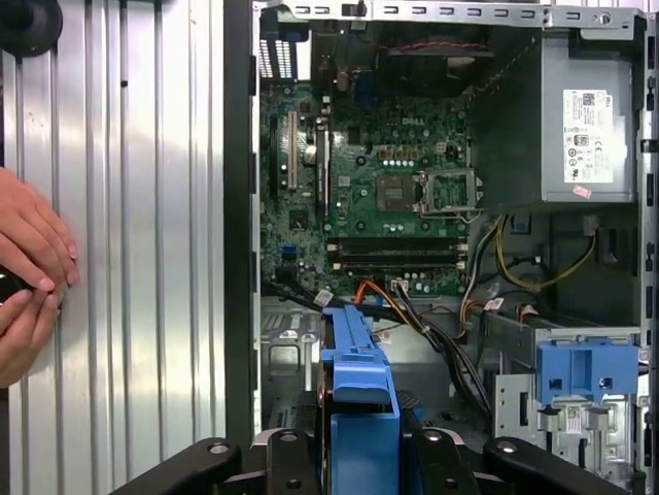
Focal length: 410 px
Need depth of the spot at (360,168) from the camera. (in cm)
Answer: 47.8
Need depth of the spot at (483,360) from the camera. (in cm)
Answer: 42.3
Need depth of the spot at (604,451) from the camera. (in cm)
Answer: 34.3
Need depth of the spot at (173,338) from the camera. (in cm)
Answer: 48.5
Need depth of the spot at (229,112) from the camera. (in cm)
Answer: 31.3
